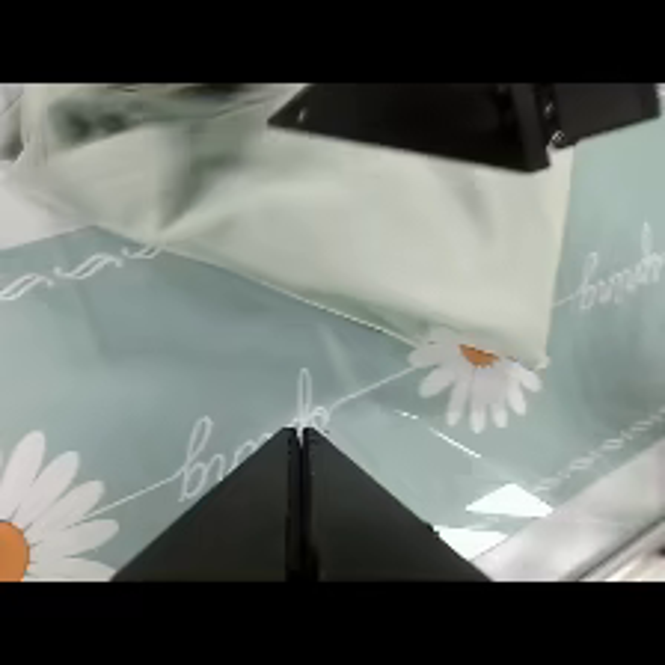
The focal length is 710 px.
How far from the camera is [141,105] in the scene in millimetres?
365

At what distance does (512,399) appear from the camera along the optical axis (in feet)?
1.549

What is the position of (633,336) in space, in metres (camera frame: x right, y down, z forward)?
(0.241, -0.005, 0.529)

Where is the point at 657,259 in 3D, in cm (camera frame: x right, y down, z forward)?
(26.5, -6.4, 54.4)

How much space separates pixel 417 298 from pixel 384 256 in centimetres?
3.4

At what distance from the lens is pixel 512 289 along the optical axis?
477 millimetres

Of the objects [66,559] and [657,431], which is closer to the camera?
[66,559]

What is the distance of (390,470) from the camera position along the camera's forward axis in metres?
0.424

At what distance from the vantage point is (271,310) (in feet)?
1.292

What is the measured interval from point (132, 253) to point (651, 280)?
39.3 centimetres

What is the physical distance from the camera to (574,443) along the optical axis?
0.497 metres

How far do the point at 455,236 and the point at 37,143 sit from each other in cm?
25.3

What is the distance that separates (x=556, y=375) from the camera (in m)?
0.492

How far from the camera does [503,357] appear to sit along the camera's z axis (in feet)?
1.543

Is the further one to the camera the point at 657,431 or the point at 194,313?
the point at 657,431

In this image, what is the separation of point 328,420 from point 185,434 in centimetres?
8.4

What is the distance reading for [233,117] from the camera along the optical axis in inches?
15.31

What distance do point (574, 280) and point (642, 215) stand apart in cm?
9.0

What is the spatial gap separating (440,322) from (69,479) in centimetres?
23.8

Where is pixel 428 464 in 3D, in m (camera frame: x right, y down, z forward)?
(0.073, 0.074, 0.438)

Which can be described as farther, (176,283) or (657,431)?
(657,431)
